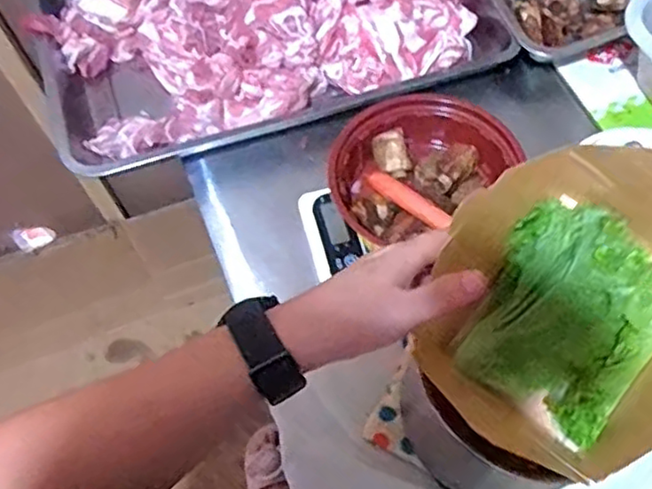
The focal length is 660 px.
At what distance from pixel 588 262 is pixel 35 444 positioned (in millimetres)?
356

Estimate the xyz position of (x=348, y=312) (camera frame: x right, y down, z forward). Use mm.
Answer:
(13, 37, 355)

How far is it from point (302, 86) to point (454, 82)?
16.8cm

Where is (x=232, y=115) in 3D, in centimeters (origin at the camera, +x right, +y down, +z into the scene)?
(-9.5, -13.5, 70.1)

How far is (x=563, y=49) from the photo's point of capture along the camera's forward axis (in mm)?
730

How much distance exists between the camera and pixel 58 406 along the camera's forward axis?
1.098ft

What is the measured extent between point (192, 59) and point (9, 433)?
47.7cm

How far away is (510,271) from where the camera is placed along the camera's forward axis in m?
0.474

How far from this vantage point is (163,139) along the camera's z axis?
2.281 feet

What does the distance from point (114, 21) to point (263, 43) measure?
17.2cm

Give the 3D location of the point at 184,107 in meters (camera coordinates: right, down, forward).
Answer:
(-0.143, -0.141, 0.695)

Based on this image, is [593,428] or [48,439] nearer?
[48,439]

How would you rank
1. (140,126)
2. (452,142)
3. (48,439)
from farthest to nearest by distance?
1. (140,126)
2. (452,142)
3. (48,439)

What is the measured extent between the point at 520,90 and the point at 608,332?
0.363 meters

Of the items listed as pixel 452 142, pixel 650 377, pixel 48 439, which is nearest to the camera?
pixel 48 439

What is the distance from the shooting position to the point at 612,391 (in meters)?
0.446

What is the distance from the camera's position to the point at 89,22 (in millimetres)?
745

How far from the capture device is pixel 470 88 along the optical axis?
719 mm

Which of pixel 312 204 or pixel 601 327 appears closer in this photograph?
pixel 601 327

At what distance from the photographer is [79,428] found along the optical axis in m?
0.334

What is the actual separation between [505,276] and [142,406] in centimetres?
26.9

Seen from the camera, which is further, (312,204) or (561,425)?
(312,204)

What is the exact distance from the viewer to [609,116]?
27.62 inches
